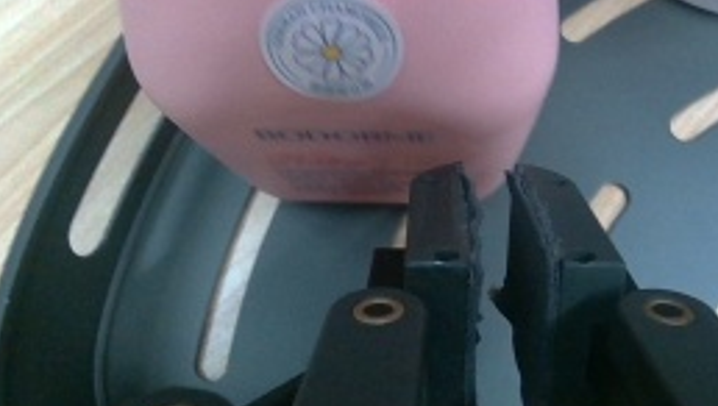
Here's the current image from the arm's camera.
Prompt: In the actual world, the surface at (491,145) is how far from the pink bottle @ (326,18), in inches? Format: JSON
Response: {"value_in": 1.3}

Prompt: what is distance of the surface at (491,145) to the camera
Measure in inches. Format: JSON
Response: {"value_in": 3.8}

Prompt: How far is the surface at (532,304) to the surface at (605,70), in inches? Format: JSON
Response: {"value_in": 3.9}

Prompt: distance from camera to the surface at (683,68), in inches? Format: JSON
Response: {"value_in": 6.1}

Prompt: Is the surface at (265,23) farther from the camera than the surface at (605,70)? Format: JSON
Response: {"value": false}

Prompt: Under 2 inches from the camera, the pink bottle @ (326,18)? Format: JSON
Response: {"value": false}

Prompt: Give me the range from the camera to the surface at (443,315). Measure in inches. Format: JSON
Response: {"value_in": 3.1}

